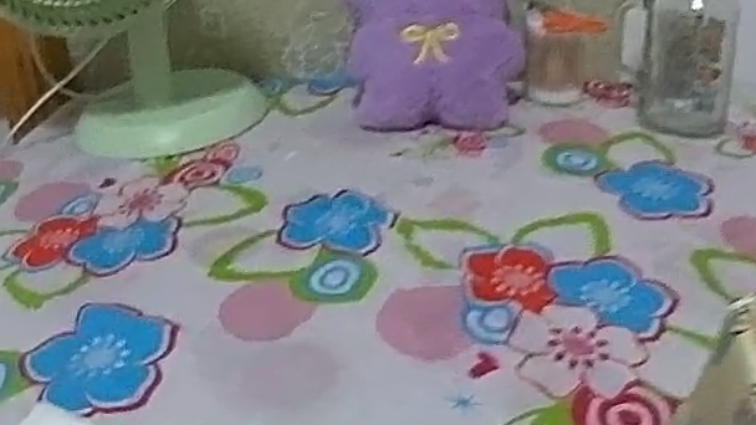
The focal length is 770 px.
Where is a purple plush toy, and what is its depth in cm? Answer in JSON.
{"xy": [435, 47], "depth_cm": 56.8}
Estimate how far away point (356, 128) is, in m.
0.609
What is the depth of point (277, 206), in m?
0.500
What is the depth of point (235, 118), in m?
0.620
